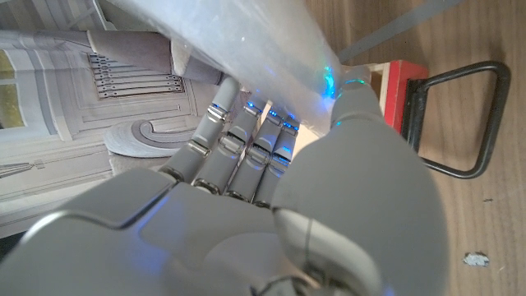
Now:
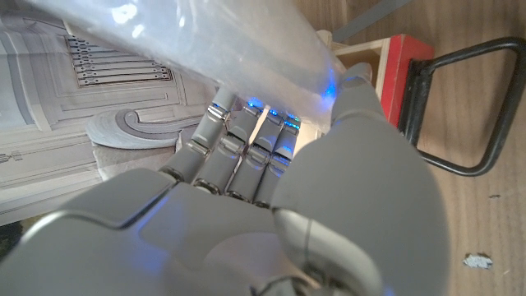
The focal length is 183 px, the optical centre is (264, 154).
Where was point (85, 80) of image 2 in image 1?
[105, 93]
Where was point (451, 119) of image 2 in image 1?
[447, 131]
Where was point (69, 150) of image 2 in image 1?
[87, 158]
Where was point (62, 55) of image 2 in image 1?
[85, 70]
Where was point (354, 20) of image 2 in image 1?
[358, 42]
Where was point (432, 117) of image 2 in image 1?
[430, 130]
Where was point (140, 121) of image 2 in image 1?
[154, 131]
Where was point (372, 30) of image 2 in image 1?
[374, 51]
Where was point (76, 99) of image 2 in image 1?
[95, 111]
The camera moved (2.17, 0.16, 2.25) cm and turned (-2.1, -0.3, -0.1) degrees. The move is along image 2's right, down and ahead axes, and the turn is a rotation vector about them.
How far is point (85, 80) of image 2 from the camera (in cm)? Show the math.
In image 1: (105, 93)
Lens distortion: small, but non-square pixels can throw off triangulation
Depth by eye ~ 39.0 cm
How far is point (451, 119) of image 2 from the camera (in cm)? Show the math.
In image 1: (447, 131)
Lens distortion: small
With the camera's turn undone = (447, 131) rotated by (2.1, 0.3, 0.1) degrees = (450, 124)
Parallax in y = 124 - 119 = 5 px, too small to triangulate
Depth by eye ~ 18.9 cm
